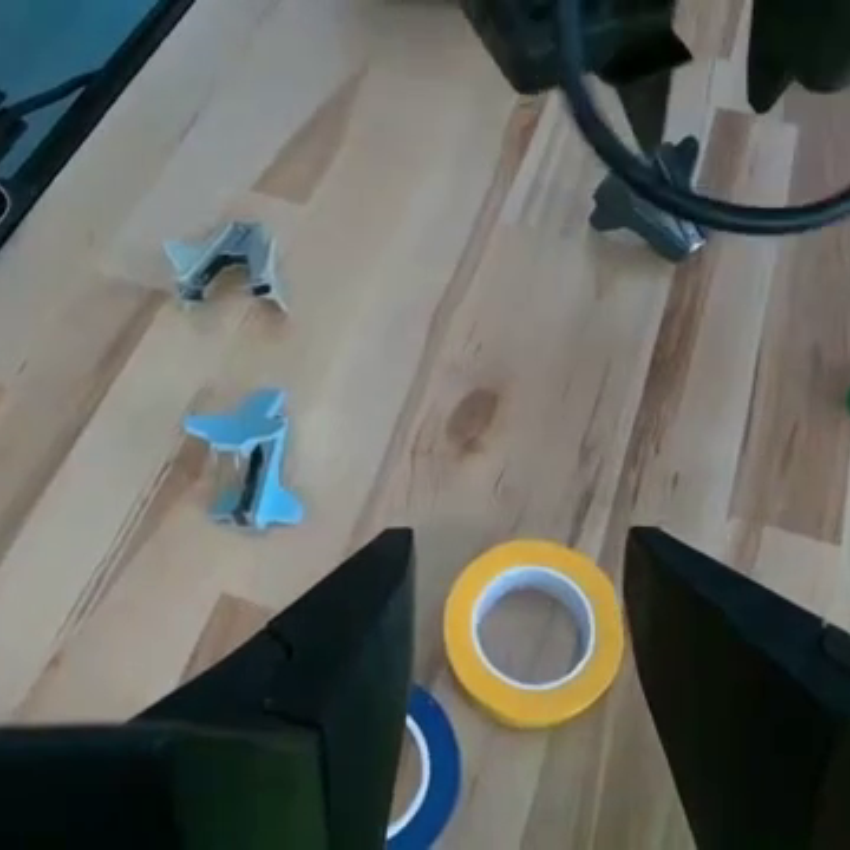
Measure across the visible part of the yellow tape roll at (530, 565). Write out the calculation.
Real size ~ 6.2 cm
Opposite edges: (534, 541), (534, 726)
Size in pixels = 726 - 541 = 185 px
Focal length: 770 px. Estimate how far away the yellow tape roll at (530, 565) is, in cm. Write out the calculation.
Depth = focal length * real size / size in pixels = 770 * 6.2 / 185 = 25.8 cm
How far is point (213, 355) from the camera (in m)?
0.345
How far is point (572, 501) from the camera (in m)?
0.309
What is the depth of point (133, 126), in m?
0.414
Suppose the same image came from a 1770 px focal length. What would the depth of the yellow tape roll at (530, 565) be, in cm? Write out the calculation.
Depth = focal length * real size / size in pixels = 1770 * 6.2 / 185 = 59.3 cm
